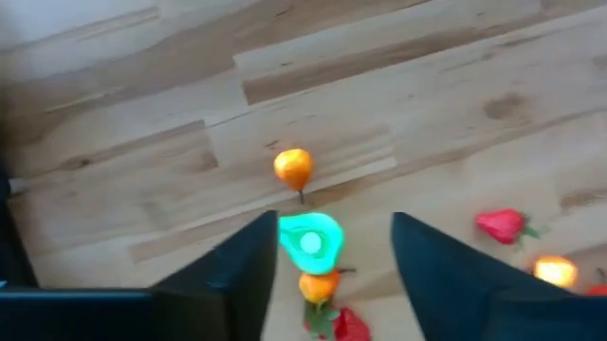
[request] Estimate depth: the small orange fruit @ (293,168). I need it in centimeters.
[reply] 24.3 cm
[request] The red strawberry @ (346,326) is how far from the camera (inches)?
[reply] 10.5 in
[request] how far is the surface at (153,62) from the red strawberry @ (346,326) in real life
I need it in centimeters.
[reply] 27.7 cm
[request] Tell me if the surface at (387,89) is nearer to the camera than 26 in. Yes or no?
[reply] yes
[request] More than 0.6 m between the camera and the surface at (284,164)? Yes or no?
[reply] no
